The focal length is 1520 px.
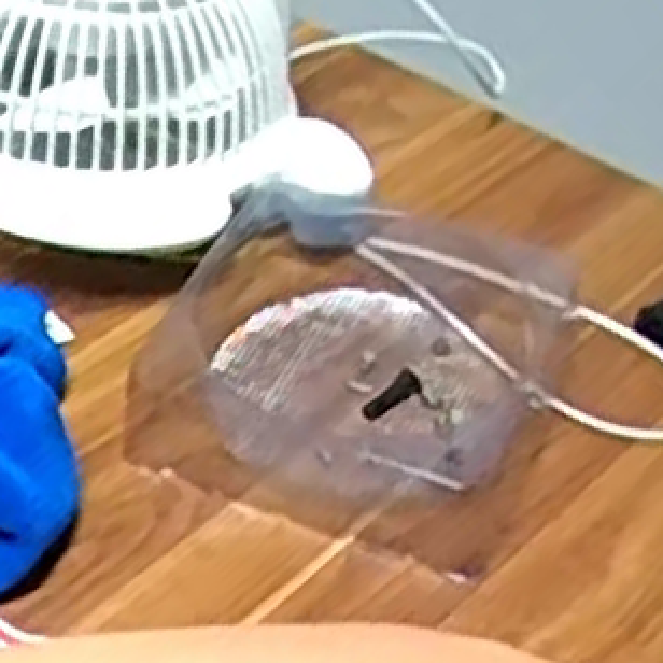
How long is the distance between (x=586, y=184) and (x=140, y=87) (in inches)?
11.15

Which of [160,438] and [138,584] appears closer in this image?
[138,584]

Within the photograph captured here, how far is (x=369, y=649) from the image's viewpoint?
1.166ft

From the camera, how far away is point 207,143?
2.548 feet

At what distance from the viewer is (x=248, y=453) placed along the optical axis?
677 millimetres

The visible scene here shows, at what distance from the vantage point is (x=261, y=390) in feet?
2.391

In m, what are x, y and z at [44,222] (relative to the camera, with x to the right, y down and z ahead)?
(-0.140, -0.053, 0.734)

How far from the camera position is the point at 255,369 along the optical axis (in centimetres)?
74.1

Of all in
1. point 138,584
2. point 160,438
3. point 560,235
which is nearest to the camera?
point 138,584

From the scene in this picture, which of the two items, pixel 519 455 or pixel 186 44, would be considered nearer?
pixel 519 455

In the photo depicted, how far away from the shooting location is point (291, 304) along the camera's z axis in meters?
0.772

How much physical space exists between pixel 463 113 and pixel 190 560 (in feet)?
1.308

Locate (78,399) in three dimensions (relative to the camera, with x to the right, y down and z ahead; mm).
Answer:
(-122, 33, 727)

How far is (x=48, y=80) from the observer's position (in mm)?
723

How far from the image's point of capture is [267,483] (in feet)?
2.196

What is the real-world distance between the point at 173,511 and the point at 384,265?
204mm

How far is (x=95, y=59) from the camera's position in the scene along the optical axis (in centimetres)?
72.4

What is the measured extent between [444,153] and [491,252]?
19.3cm

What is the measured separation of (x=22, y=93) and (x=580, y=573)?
341 millimetres

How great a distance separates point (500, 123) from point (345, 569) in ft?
1.216

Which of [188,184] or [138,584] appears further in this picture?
[188,184]

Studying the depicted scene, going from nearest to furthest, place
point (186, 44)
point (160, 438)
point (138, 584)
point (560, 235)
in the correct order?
point (138, 584), point (160, 438), point (186, 44), point (560, 235)

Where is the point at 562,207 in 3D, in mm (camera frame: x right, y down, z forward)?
(136, -73, 910)
